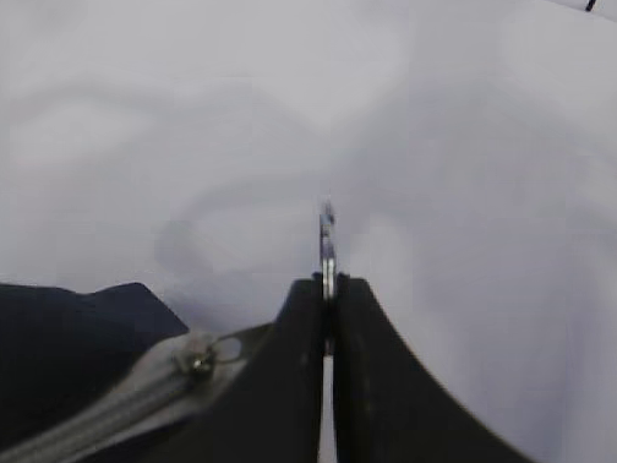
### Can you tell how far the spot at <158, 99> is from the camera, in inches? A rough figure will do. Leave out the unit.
14

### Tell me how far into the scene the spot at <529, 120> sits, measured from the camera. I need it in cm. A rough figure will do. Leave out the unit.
33

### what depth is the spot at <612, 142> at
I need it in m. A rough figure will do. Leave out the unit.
0.32

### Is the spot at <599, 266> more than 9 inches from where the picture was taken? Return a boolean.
True

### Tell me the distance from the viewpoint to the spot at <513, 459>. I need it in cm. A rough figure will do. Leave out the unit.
6

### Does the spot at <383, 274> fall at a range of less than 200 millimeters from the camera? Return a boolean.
False

